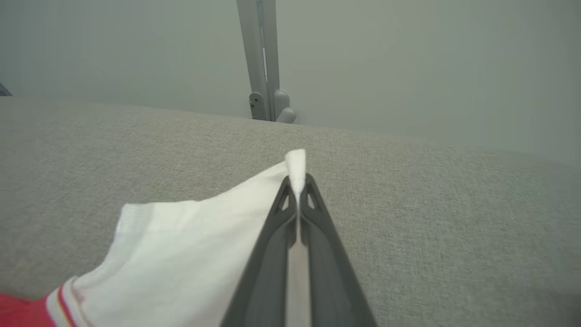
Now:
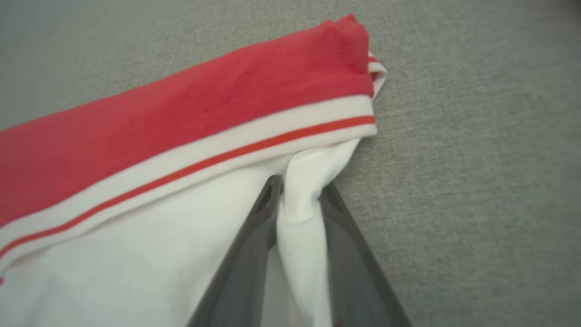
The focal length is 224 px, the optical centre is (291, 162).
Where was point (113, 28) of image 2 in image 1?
[70, 265]
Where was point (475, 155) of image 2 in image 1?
out of view
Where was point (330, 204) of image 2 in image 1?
on the gripper
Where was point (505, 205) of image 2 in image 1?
out of view
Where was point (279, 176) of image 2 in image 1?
moved
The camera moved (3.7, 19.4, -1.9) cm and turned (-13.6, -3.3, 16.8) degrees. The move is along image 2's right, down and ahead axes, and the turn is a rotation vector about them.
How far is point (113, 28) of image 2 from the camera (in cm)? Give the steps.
Same point in image 1: (70, 265)
Lens distortion: too large to triangulate
Estimated depth ~ 19.2 cm
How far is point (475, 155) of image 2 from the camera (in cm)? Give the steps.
Same point in image 1: out of view, so can't triangulate
Estimated depth ~ 8.6 cm
